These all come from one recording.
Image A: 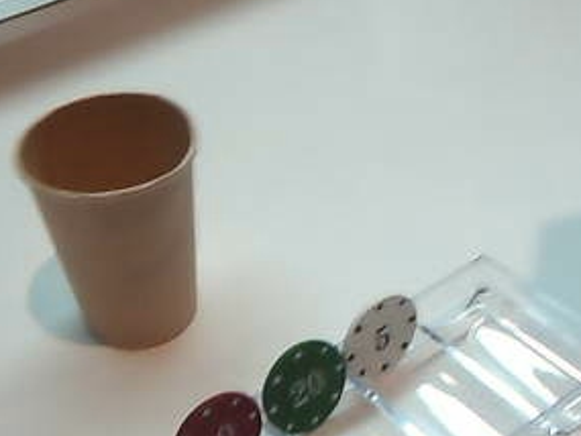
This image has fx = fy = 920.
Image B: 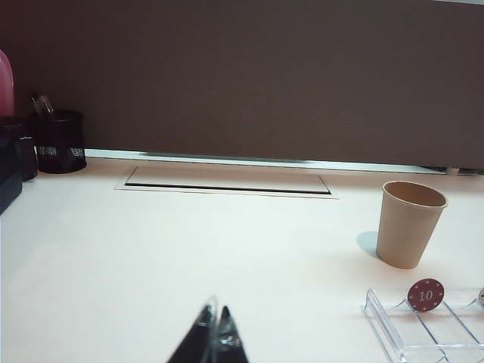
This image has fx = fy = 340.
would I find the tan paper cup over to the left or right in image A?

left

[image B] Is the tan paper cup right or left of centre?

right

